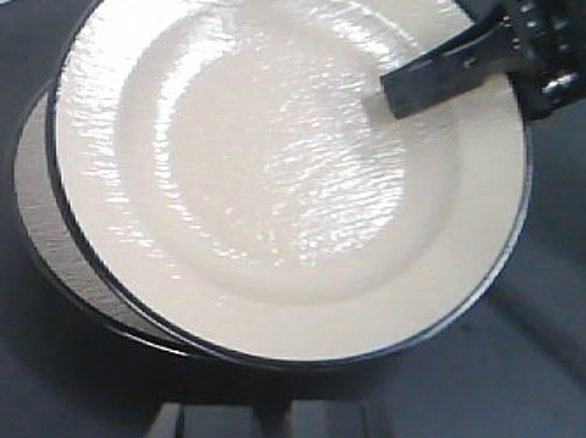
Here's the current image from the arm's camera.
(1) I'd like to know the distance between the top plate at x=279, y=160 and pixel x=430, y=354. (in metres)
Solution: 0.136
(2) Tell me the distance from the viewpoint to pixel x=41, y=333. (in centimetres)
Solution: 43.8
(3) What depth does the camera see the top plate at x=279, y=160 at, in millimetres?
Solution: 415
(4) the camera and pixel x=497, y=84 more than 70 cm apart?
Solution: no
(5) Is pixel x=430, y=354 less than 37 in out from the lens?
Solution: yes
